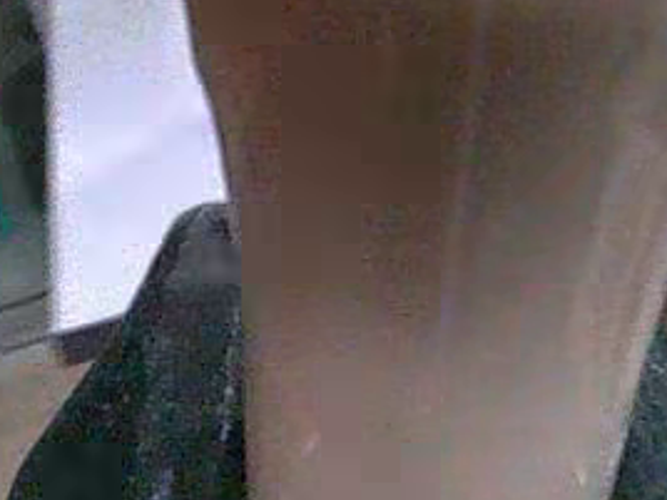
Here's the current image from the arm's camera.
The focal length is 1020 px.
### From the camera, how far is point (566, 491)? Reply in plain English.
Its depth is about 2.3 inches.

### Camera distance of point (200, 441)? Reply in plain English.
Maybe 2.4 inches.

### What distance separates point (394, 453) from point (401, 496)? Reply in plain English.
I'd say 0.1 inches.

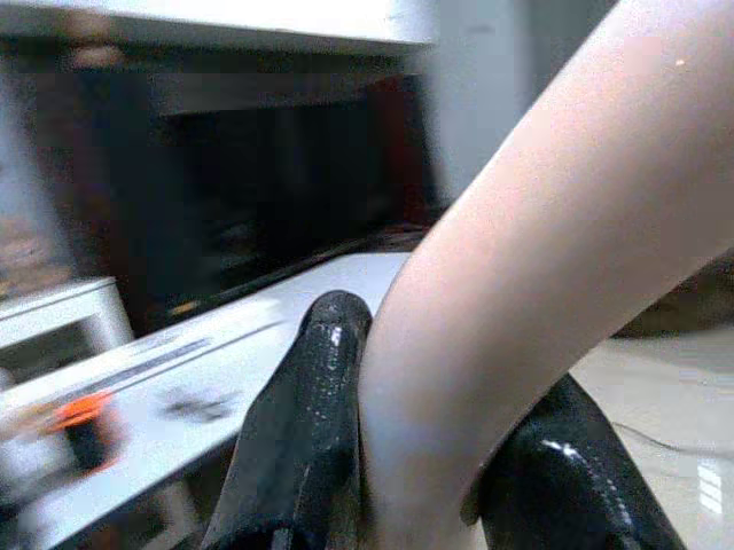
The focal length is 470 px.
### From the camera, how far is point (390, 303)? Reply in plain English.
Its depth is about 2.5 inches.

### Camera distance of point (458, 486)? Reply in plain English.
Maybe 2.4 inches.

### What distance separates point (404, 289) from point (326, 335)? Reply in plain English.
I'd say 0.6 inches.

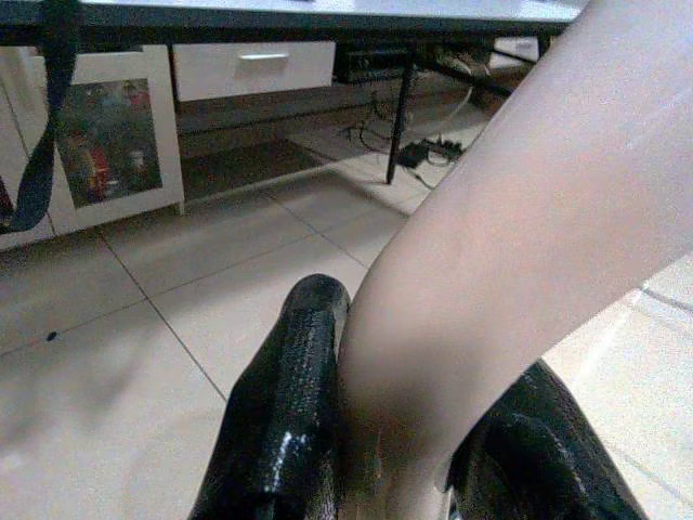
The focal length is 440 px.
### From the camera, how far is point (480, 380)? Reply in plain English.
Its depth is about 2.2 inches.

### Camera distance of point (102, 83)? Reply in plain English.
Maybe 37.6 inches.

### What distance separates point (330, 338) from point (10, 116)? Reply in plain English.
I'd say 43.9 inches.

